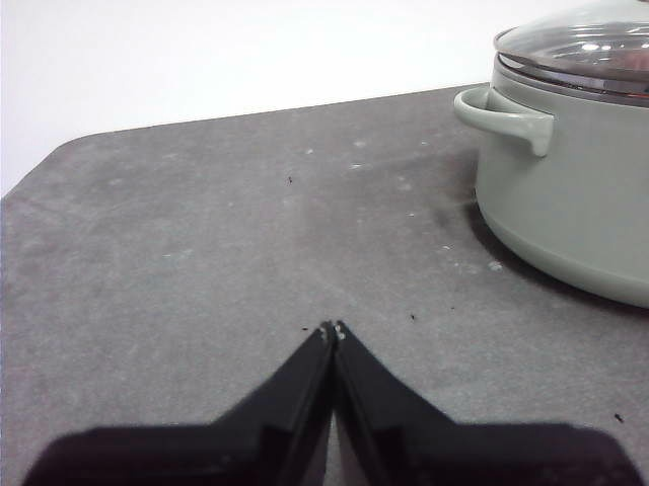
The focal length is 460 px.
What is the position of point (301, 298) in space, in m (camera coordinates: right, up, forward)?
(-0.022, -0.040, 0.336)

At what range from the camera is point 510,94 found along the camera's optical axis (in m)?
0.290

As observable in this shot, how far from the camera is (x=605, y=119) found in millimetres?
238

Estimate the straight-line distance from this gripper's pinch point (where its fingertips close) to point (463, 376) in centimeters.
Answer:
15.9

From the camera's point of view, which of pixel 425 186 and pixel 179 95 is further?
pixel 179 95

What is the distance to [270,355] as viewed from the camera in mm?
290

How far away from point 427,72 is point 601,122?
22.73 inches

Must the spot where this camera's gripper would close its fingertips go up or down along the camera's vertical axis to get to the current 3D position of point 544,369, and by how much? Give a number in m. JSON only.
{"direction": "down", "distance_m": 0.044}

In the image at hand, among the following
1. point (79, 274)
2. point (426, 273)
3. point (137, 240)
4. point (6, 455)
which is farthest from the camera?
point (137, 240)

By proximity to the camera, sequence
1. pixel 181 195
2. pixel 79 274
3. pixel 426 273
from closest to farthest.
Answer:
1. pixel 426 273
2. pixel 79 274
3. pixel 181 195

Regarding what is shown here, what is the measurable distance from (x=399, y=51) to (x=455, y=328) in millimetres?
579

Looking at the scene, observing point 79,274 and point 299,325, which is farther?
point 79,274

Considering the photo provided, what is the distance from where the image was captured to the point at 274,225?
16.93 inches

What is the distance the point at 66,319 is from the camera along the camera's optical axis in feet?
1.112

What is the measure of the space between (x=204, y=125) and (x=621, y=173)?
1.990 ft

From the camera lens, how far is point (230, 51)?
69.6cm

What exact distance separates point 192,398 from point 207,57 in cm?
57.5

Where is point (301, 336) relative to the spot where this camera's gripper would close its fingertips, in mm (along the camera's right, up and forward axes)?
(-20, -34, 169)

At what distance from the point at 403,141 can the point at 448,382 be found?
38.3cm

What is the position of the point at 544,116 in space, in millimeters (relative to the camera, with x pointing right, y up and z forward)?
(119, 71, 261)

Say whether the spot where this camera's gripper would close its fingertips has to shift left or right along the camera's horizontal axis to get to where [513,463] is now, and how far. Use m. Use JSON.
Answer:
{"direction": "right", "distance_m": 0.021}

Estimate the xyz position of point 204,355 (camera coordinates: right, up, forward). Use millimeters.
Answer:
(-82, -72, 295)

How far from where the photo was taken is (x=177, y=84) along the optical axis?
706 millimetres

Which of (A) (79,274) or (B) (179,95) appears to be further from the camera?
(B) (179,95)

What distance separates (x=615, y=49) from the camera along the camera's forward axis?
1.184 ft

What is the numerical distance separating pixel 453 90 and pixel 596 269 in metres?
0.552

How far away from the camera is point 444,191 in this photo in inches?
17.92
